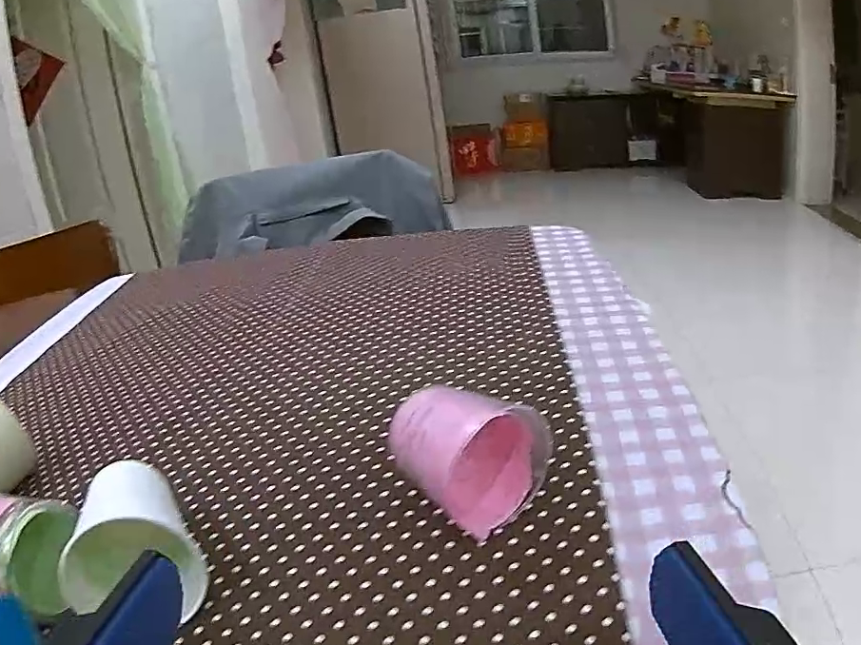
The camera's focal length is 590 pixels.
If someone named the wrong side of the pink cup located at (478,454) for the white cup located at (128,514) from the camera's view, which side would the error say: left or right?
Right
If a marble started at the white cup located at (128,514) and rolled straight toward the left edge of the photo, would it cross the photo's centre line?
No
